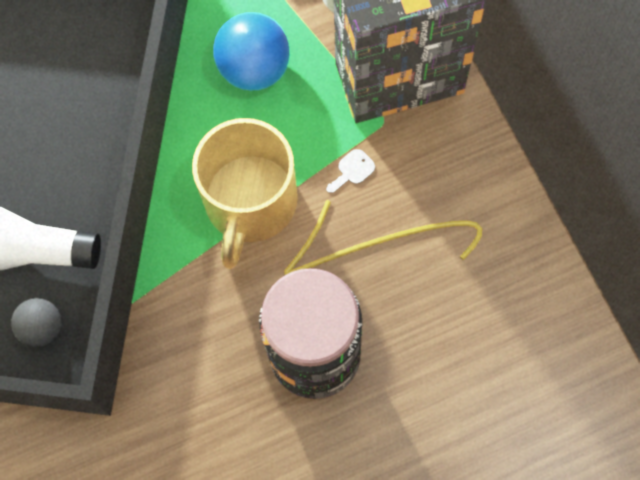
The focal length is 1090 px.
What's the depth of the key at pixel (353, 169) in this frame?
about 95.5cm
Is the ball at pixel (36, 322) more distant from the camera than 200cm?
no
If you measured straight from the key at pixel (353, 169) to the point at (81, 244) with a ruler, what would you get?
about 24.2cm
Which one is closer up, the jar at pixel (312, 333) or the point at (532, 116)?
the jar at pixel (312, 333)
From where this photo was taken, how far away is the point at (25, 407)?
about 90.0cm
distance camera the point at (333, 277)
about 78.6cm
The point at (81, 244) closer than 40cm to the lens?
no
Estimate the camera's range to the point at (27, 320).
about 87.8cm
